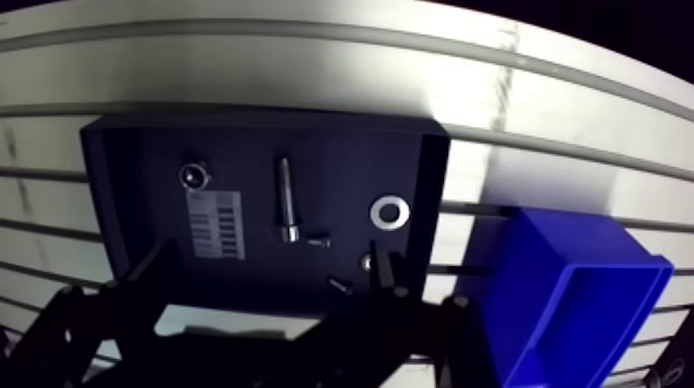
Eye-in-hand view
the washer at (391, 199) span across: 24 mm
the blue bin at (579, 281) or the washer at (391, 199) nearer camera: the washer
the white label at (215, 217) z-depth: 244 mm
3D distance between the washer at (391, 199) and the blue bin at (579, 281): 179 mm
